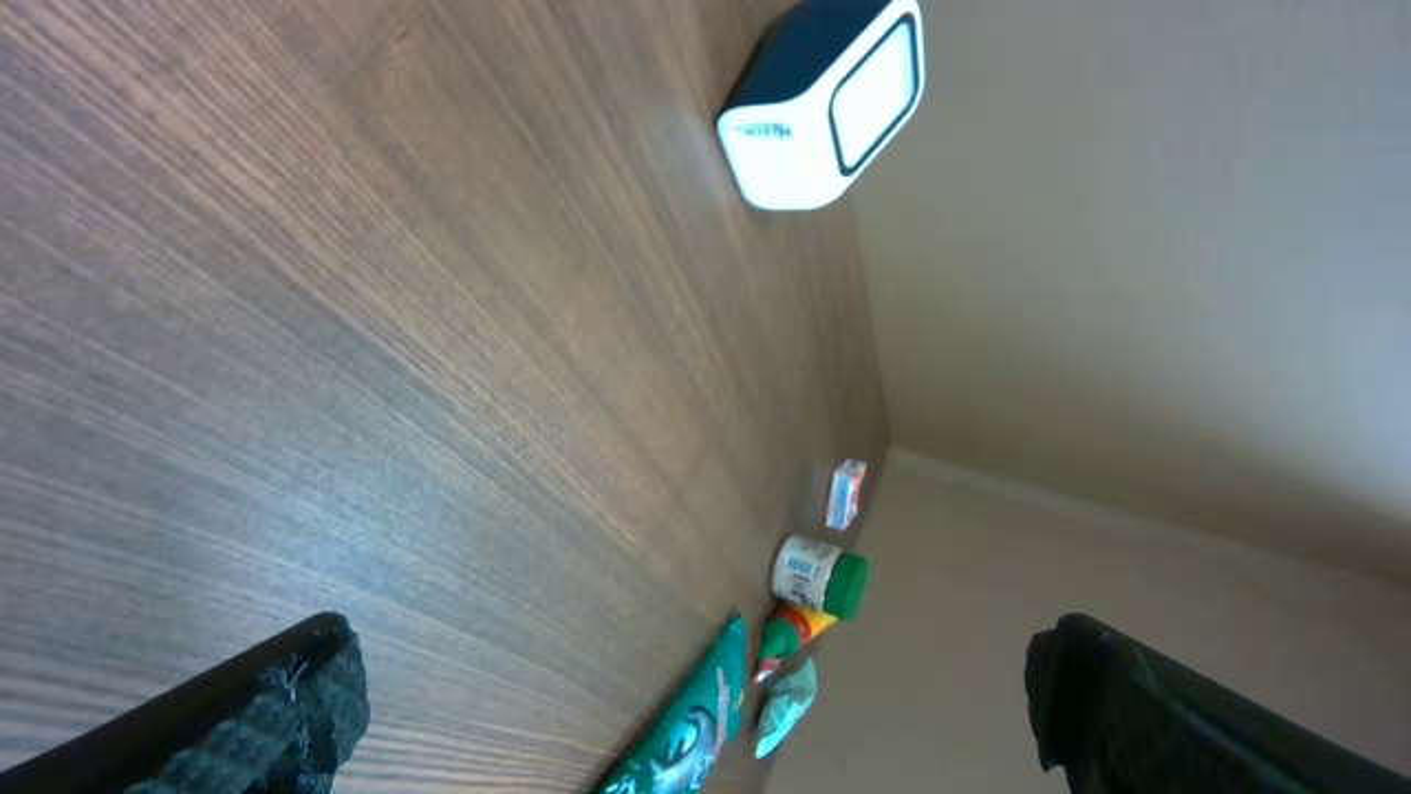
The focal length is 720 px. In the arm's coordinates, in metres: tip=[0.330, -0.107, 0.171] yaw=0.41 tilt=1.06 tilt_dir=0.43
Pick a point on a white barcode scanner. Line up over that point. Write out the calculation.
White barcode scanner: at (825, 95)
Where the gripper would land: (57, 368)
Error right in the image ≈ 0.348 m
Error up in the image ≈ 0.056 m
Image right, in the arm's axes = (cos(yaw), sin(yaw)) = (cos(0.41), sin(0.41)) = (0.917, 0.399)
Image up, in the arm's axes = (-sin(yaw), cos(yaw)) = (-0.399, 0.917)
Move = error right × image right + error up × image up = 0.348 × (0.917, 0.399) + 0.056 × (-0.399, 0.917) = (0.297, 0.190) m
New position = tip + move = (0.330, -0.107) + (0.297, 0.190) = (0.627, 0.083) m
Length of the move = √(0.297² + 0.190²) = 0.353 m
Lined up before moving (within 0.02 m)? 0.353 ≥ 0.02, so no
